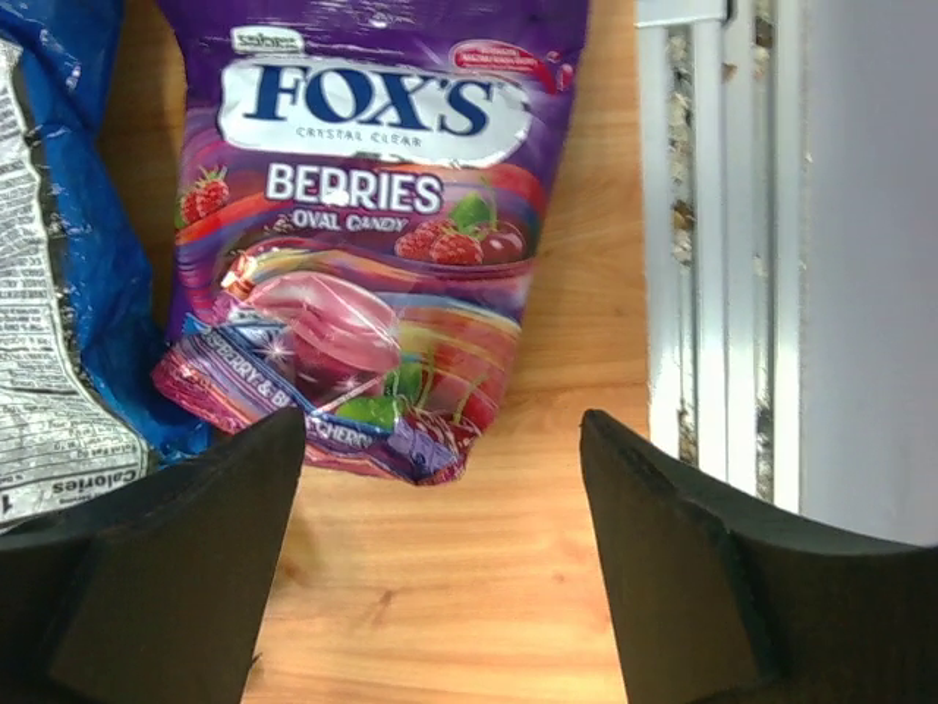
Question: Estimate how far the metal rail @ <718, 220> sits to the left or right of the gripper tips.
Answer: right 9.4 centimeters

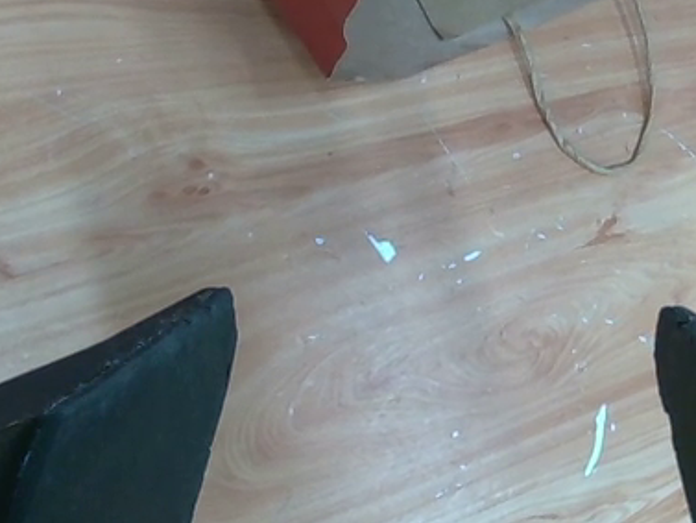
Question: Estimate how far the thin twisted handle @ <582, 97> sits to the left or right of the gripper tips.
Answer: right 6.6 centimeters

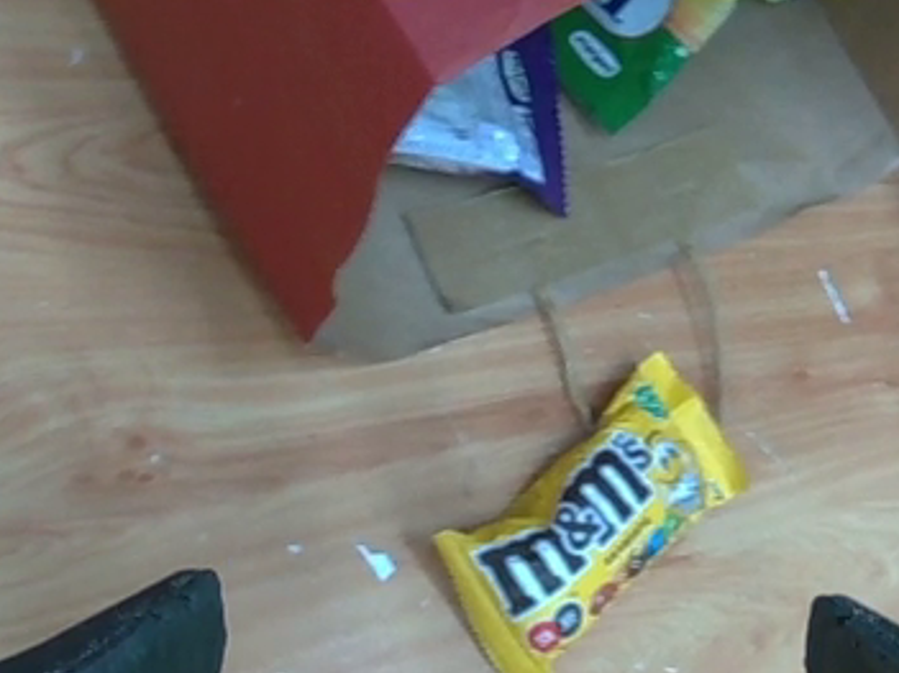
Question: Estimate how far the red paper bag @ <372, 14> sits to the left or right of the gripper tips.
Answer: left 3.1 centimeters

